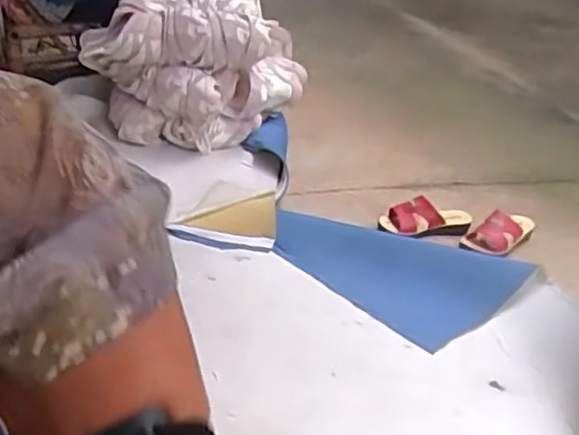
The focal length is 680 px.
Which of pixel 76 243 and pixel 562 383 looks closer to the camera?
pixel 76 243

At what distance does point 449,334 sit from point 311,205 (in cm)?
54.2

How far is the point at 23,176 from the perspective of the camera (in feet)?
0.86

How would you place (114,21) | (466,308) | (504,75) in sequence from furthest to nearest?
1. (504,75)
2. (114,21)
3. (466,308)

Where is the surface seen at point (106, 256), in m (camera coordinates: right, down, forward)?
(-0.071, 0.015, 0.264)

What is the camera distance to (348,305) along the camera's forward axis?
1.32m

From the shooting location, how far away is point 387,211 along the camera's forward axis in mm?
1631

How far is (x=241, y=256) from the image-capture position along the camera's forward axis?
55.88 inches

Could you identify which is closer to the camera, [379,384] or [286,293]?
[379,384]

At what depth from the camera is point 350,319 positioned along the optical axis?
1290 mm

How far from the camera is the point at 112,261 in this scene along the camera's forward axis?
0.872 feet

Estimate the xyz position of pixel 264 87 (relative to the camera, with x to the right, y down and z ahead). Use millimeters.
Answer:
(-65, -337, 1770)

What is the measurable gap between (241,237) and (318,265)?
187mm

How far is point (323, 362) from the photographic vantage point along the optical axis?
1196mm

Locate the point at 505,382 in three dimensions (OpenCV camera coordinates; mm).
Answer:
(361, 277, 1168)

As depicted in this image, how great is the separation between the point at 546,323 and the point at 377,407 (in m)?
0.36

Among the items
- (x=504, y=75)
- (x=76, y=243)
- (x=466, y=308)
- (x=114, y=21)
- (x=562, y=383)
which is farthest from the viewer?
(x=504, y=75)

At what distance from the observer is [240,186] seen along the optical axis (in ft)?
5.55

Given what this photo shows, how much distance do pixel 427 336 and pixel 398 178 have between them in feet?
2.06

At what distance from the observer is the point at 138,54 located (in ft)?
5.59

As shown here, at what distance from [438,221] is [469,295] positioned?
296 mm

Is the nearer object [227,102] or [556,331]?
[556,331]

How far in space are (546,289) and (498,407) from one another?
0.31 m
